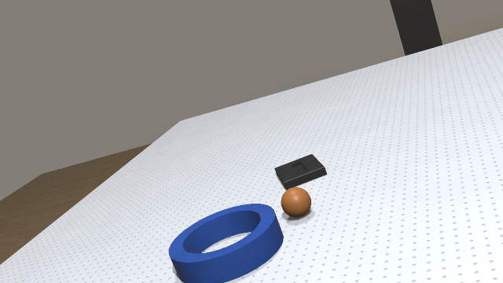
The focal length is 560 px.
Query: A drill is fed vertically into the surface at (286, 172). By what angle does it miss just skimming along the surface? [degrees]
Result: Approx. 90°
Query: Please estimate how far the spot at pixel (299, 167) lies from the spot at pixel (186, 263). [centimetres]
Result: Approx. 22.8 cm
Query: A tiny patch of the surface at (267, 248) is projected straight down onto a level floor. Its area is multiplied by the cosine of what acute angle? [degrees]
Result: Approx. 90°
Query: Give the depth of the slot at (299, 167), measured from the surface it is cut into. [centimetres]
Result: Approx. 0.4 cm
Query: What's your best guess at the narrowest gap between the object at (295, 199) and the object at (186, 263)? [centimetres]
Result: Approx. 1.2 cm
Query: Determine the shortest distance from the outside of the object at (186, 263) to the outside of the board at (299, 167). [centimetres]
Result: Approx. 7.7 cm
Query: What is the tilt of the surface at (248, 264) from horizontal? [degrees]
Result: Approx. 90°
